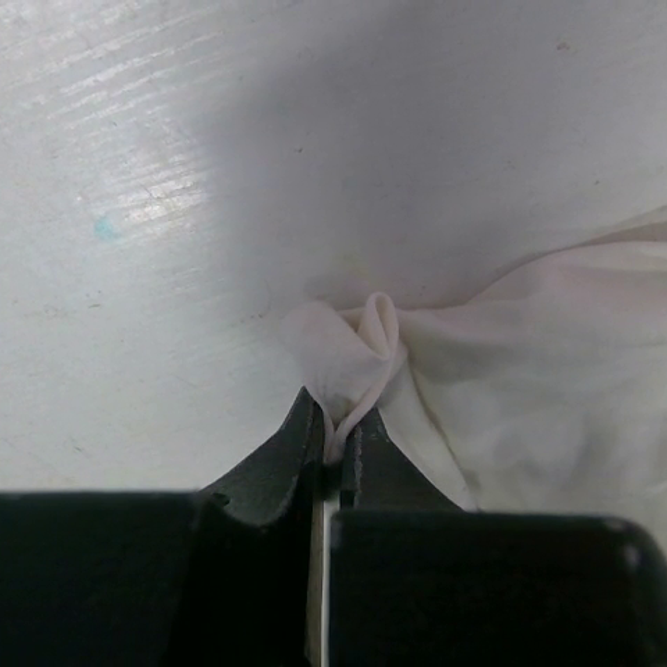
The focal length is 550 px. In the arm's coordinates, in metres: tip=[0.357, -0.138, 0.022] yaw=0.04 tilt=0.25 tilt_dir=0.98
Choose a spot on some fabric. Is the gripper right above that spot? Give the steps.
Fabric: pixel (628, 381)
Spot straight below the gripper: (340, 370)
Offset right in the picture ≈ 0.089 m
Offset up in the picture ≈ -0.009 m
Picture right, in the arm's axes = (cos(yaw), sin(yaw)) = (cos(0.04), sin(0.04)) = (0.999, 0.040)
Picture up, in the arm's axes = (-sin(yaw), cos(yaw)) = (-0.040, 0.999)
Move = offset right × picture right + offset up × picture up = 0.089 × (0.999, 0.040) + (-0.009) × (-0.040, 0.999) = (0.089, -0.005) m
Target = tip + move = (0.357, -0.138) + (0.089, -0.005) = (0.446, -0.143) m
Length of the move = √(0.089² + (-0.005)²) = 0.089 m
Lined up (within 0.02 m)? 0.089 ≥ 0.02, so no
